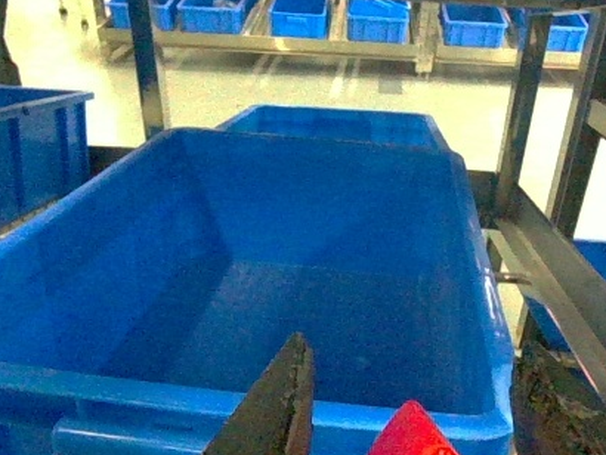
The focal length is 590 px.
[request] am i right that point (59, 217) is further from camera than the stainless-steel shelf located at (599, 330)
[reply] no
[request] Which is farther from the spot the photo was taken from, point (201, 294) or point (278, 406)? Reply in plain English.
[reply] My answer is point (201, 294).
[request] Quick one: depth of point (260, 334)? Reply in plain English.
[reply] The depth is 0.595m.
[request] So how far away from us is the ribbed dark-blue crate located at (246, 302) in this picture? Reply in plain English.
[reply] The camera is 0.646m from the ribbed dark-blue crate located at (246, 302).
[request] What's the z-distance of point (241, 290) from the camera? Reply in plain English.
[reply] Close to 0.667m.
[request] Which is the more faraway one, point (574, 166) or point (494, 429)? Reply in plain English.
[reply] That's point (574, 166).
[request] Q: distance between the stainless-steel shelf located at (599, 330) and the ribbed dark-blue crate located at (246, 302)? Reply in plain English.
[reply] Estimated: 0.402m.
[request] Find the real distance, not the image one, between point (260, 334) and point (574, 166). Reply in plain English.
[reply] About 0.664m, straight-line.
